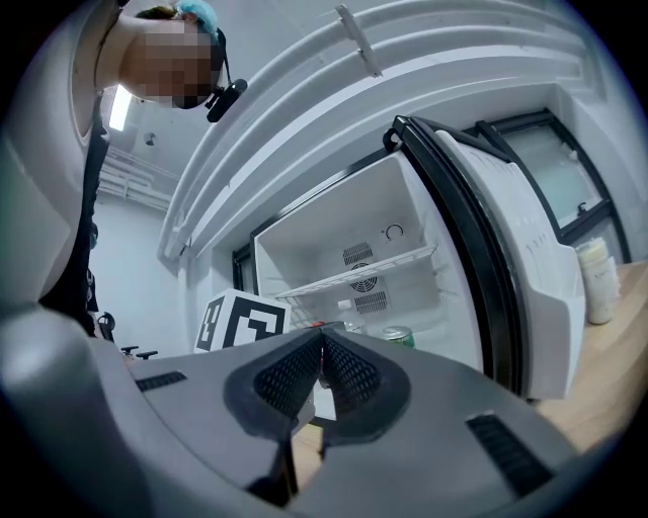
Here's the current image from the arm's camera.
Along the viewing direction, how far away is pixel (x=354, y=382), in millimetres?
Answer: 69 millimetres
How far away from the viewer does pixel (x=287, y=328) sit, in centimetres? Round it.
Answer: 13 centimetres
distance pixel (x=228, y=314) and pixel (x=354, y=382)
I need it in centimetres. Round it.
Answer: 11 centimetres
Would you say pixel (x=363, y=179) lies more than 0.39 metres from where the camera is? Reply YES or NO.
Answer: NO
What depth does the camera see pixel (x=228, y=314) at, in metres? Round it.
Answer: 0.11 metres
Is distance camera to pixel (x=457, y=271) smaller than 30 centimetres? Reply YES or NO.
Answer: YES
